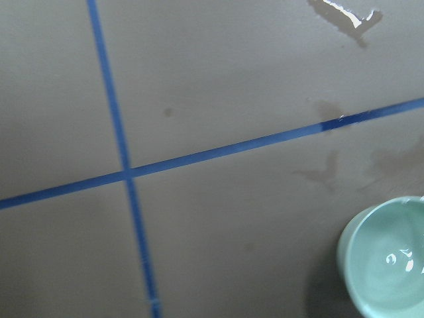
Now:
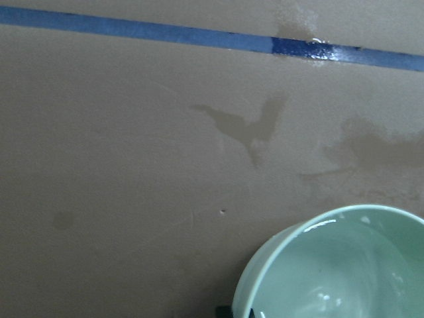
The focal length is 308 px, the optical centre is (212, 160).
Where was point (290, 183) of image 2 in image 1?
[352, 196]
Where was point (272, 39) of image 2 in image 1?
[321, 123]
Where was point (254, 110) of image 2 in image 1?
[323, 164]
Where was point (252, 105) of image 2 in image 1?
[320, 162]
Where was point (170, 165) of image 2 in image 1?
[290, 205]
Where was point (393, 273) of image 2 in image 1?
out of view
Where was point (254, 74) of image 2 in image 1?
[317, 145]
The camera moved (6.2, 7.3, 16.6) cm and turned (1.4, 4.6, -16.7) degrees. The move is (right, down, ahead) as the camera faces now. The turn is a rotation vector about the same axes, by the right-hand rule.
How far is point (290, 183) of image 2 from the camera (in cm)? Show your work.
Match in image 1: (352, 196)
Lens distortion: small
With the camera's turn undone = (352, 196) rotated by (-1.4, -4.6, 16.7) degrees = (307, 237)
Parallax in y = 237 - 183 = 54 px
Pixels from centre = 237 - 160 = 77 px
Depth = (focal length * move down - pixels from centre * move ahead) / parallax = (308 * 7.3 - 77 * 16.6) / 54 = (2248.4 - 1278.2) / 54 = 970.2 / 54 = 18.0 cm
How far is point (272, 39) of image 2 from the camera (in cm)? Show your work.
Match in image 1: (321, 123)
Lens distortion: small
With the camera's turn undone = (321, 123) rotated by (-1.4, -4.6, 16.7) degrees = (299, 160)
Parallax in y = 160 - 39 = 121 px
Pixels from centre = 160 - 160 = 0 px
Depth = (focal length * move down - pixels from centre * move ahead) / parallax = (308 * 7.3 - 0 * 16.6) / 121 = (2248.4 - 0) / 121 = 2248.4 / 121 = 18.6 cm
